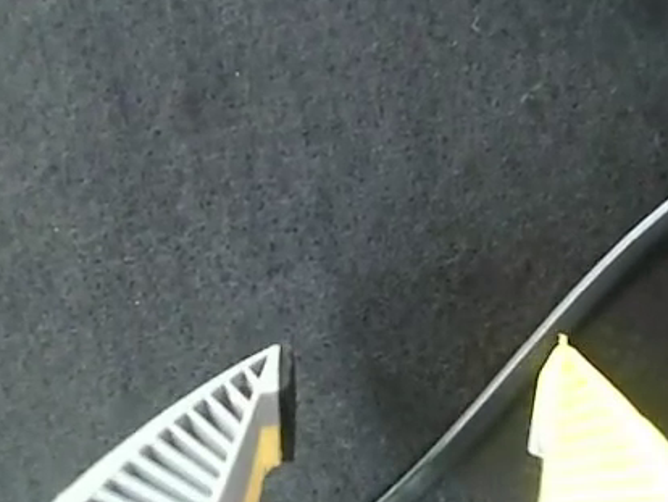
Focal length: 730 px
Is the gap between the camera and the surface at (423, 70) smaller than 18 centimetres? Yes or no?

yes

